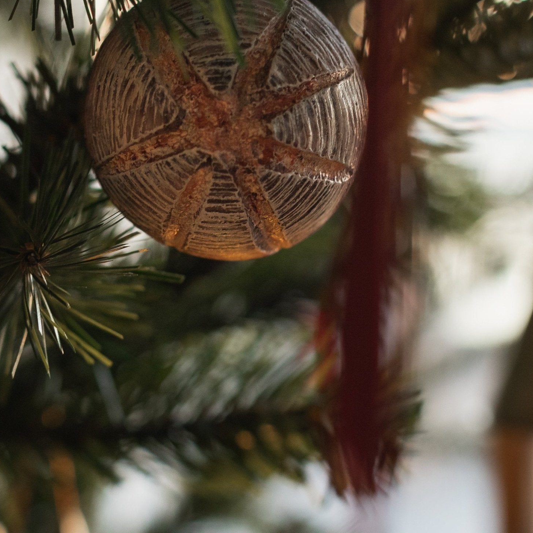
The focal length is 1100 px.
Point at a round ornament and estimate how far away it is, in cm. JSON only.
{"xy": [228, 126], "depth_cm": 28.7}
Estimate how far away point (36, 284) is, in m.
0.302
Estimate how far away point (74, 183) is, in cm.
31.2
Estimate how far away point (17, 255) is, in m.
0.294
